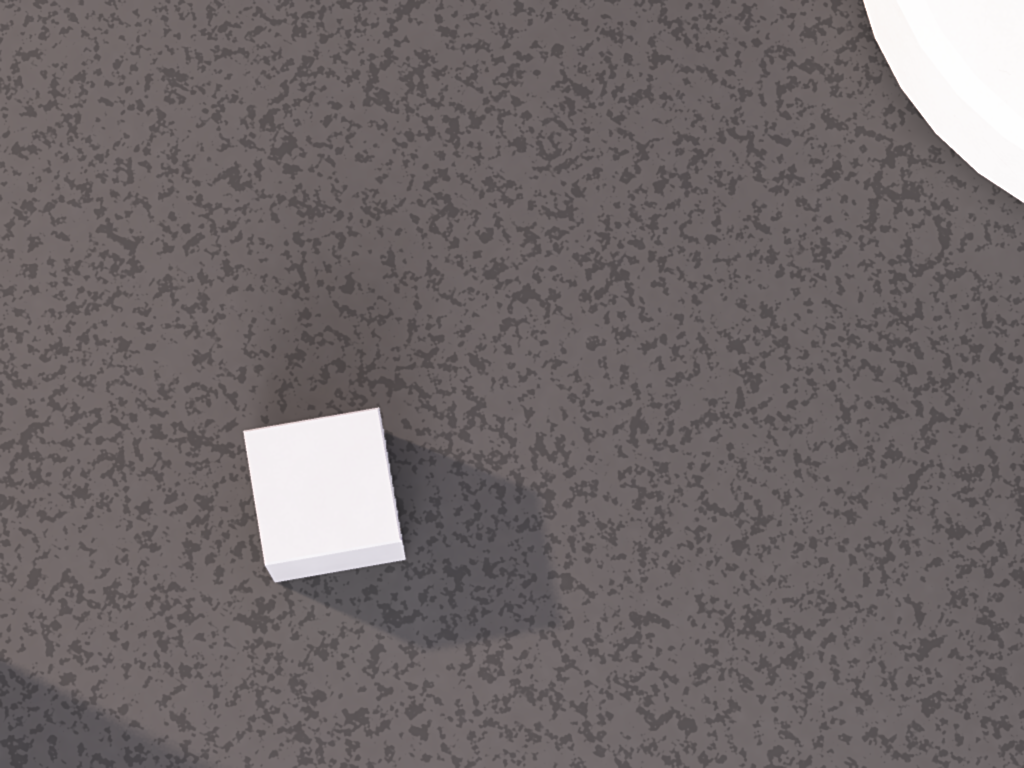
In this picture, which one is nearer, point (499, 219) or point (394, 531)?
point (394, 531)

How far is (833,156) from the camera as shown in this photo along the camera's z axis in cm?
58.3

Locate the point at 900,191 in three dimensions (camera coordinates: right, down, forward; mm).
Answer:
(82, -41, 581)

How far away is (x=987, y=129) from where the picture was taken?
0.555 meters

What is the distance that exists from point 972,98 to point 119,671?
0.682ft

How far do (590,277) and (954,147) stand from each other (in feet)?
0.267

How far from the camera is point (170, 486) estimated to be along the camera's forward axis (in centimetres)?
56.7

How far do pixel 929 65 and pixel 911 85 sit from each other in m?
0.018

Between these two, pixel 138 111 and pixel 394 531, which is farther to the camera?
pixel 138 111

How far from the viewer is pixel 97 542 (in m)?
0.565

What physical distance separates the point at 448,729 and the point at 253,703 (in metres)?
0.040

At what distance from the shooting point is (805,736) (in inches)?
21.99

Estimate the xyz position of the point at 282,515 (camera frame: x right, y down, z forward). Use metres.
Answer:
(-0.045, 0.026, 0.539)

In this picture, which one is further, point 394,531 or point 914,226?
point 914,226

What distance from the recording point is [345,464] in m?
0.541

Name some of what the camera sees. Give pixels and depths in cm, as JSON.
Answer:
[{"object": "cube", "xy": [324, 495], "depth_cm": 54.0}]

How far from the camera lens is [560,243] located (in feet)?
1.898

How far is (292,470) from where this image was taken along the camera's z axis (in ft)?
1.774
